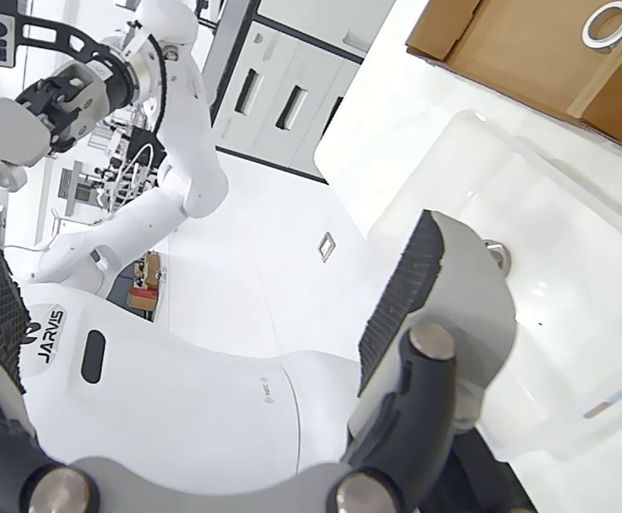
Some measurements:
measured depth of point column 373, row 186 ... 77 centimetres
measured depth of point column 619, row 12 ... 44 centimetres
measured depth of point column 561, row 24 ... 50 centimetres
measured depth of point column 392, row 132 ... 75 centimetres
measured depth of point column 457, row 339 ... 9 centimetres
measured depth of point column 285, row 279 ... 269 centimetres
